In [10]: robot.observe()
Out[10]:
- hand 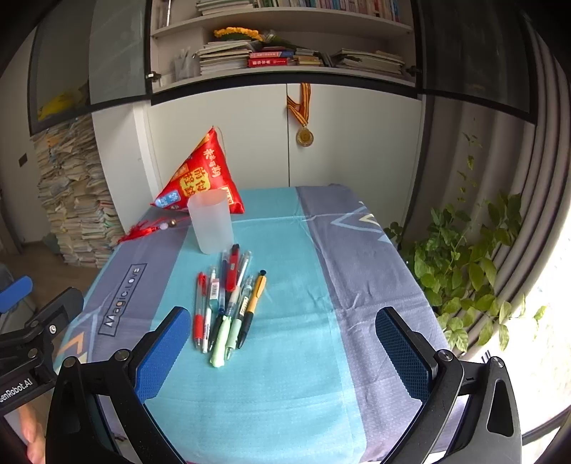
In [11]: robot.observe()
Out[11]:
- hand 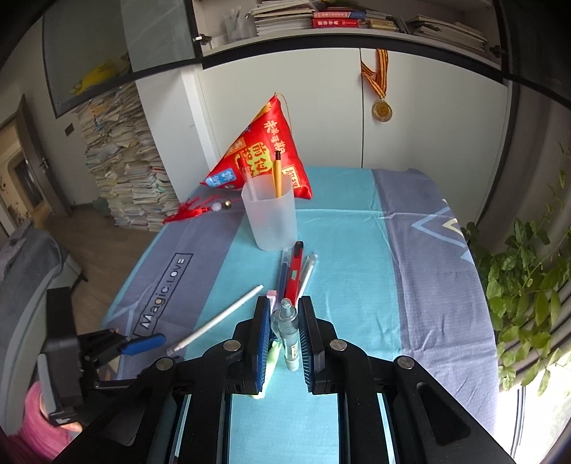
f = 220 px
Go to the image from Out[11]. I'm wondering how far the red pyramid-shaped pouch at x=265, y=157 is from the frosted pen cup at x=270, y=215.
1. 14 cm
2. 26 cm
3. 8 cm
1.
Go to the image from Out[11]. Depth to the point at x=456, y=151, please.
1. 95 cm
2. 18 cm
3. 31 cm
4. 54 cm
4.
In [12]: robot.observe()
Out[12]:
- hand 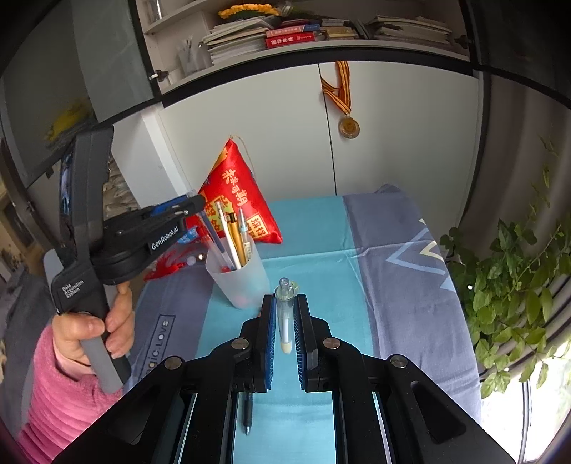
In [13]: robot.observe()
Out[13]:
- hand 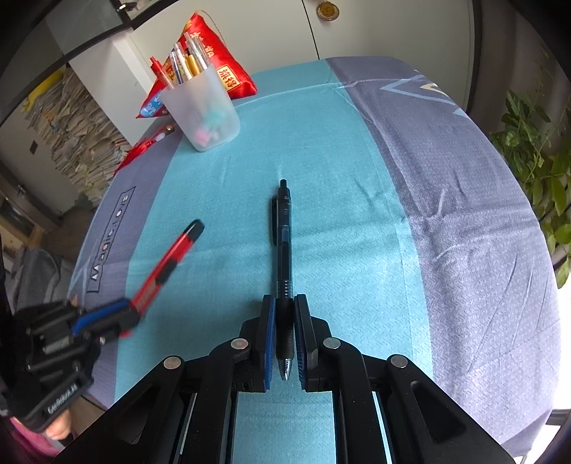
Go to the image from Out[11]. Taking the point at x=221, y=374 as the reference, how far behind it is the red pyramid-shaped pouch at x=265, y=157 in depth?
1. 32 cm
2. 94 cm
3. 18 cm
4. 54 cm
1.
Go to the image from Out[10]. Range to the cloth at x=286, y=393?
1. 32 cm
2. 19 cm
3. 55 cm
2.
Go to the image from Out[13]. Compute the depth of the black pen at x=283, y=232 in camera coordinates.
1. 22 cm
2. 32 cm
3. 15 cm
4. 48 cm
3.
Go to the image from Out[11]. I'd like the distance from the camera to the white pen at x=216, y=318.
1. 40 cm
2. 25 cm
2.
